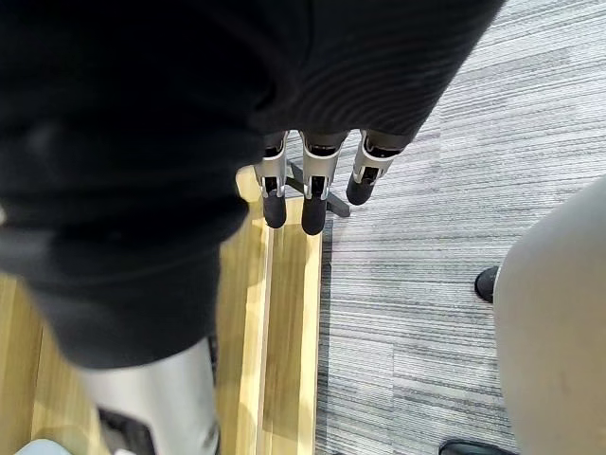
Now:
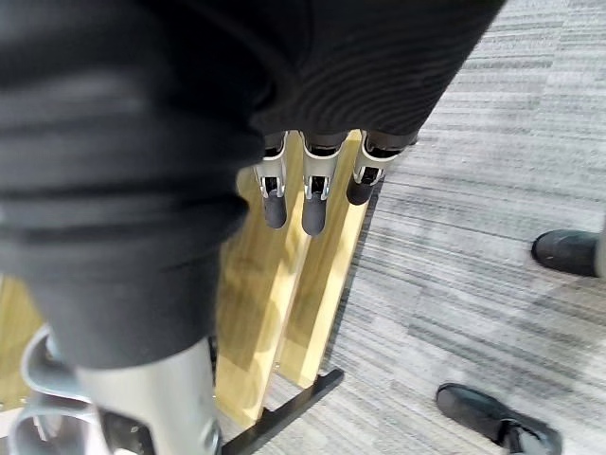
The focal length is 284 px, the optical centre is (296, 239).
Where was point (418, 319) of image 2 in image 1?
[399, 379]
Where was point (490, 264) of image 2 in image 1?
[446, 310]
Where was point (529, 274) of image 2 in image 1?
[481, 312]
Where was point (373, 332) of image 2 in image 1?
[361, 402]
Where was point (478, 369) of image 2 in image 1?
[469, 418]
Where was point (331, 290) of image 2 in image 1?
[307, 367]
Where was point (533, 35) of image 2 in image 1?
hidden
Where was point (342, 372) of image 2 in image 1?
[342, 454]
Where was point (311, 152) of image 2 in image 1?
on the gripper
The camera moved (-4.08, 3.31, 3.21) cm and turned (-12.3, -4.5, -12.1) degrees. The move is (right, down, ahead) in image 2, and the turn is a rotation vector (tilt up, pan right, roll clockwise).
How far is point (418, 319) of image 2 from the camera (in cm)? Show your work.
Same point in image 1: (399, 379)
Lens distortion: small
With the camera's turn undone = (399, 379) rotated by (12.3, 4.5, 12.1) degrees = (391, 332)
Shift in x = 391 − 418 = -27 px
Pixels from centre = 391 − 296 = 95 px
Depth = (focal length × move right − pixels from centre × move ahead) ÷ shift = (284 × (-4.08) − 95 × 3.21) ÷ (-27) = (-1158.72 − 304.95) ÷ (-27) = -1463.67 ÷ (-27) = 54.2 cm
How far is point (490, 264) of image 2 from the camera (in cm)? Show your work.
Same point in image 1: (446, 310)
Lens distortion: small
With the camera's turn undone = (446, 310) rotated by (12.3, 4.5, 12.1) degrees = (456, 282)
Shift in x = 456 − 490 = -34 px
Pixels from centre = 456 − 296 = 160 px
Depth = (focal length × move right − pixels from centre × move ahead) ÷ shift = (284 × (-4.08) − 160 × 3.21) ÷ (-34) = (-1158.72 − 513.6) ÷ (-34) = -1672.32 ÷ (-34) = 49.2 cm
